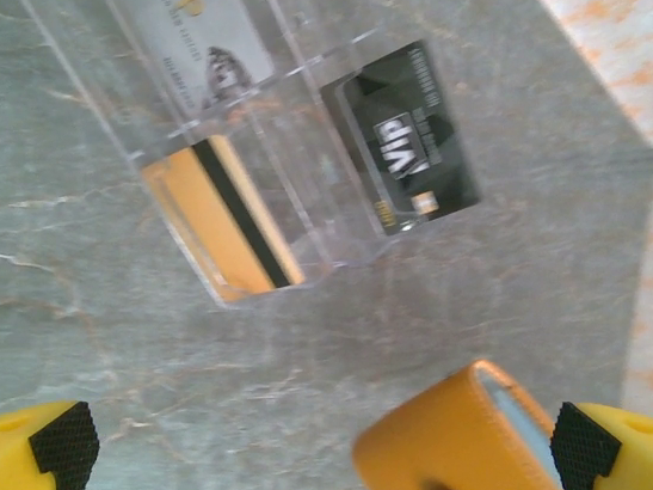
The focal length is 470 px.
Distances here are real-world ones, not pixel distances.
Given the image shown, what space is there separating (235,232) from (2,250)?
0.342 feet

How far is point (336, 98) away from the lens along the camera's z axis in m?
0.226

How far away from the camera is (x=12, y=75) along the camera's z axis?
20.6cm

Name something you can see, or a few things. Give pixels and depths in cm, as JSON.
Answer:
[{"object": "card holder", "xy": [467, 453], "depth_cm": 18.9}]

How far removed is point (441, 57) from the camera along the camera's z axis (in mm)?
391

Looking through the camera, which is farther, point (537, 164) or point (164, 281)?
point (537, 164)

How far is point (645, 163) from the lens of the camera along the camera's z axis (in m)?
0.681

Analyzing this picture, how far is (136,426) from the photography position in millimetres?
243

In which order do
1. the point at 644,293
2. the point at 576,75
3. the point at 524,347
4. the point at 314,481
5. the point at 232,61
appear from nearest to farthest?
the point at 232,61 < the point at 314,481 < the point at 524,347 < the point at 576,75 < the point at 644,293

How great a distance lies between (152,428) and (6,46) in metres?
0.197

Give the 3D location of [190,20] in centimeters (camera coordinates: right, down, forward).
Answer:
(-6.0, -9.8, 20.5)

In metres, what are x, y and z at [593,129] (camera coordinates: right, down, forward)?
(0.325, -0.140, 0.574)

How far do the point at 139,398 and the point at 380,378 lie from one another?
0.179 metres

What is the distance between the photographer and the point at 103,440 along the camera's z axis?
233mm

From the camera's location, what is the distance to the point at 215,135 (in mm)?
216

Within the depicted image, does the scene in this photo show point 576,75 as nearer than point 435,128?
No

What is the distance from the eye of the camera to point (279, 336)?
297 millimetres

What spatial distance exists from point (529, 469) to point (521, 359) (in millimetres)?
333
